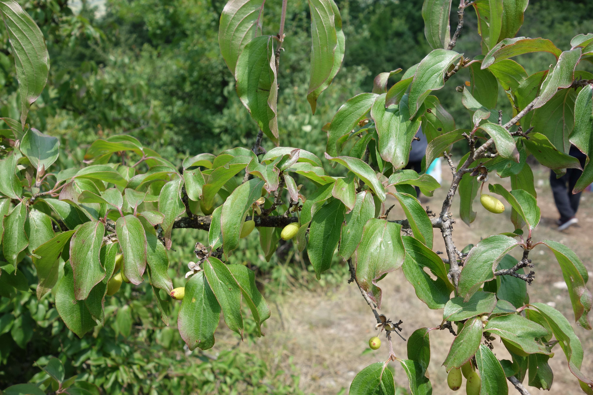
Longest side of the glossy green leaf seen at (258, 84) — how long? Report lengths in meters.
Around 0.085 m
